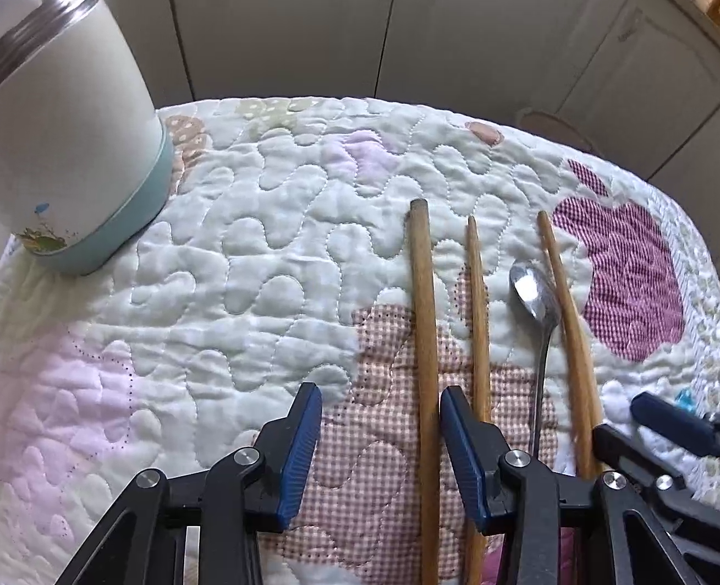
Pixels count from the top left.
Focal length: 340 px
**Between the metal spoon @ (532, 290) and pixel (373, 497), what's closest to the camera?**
pixel (373, 497)

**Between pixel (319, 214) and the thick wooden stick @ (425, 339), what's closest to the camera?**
the thick wooden stick @ (425, 339)

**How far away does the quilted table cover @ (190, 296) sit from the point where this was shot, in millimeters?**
135 millimeters

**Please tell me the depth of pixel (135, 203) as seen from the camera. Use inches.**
5.3 inches

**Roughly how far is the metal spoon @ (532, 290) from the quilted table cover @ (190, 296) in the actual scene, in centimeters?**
16.0 centimeters

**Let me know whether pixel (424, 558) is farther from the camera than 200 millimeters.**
nope

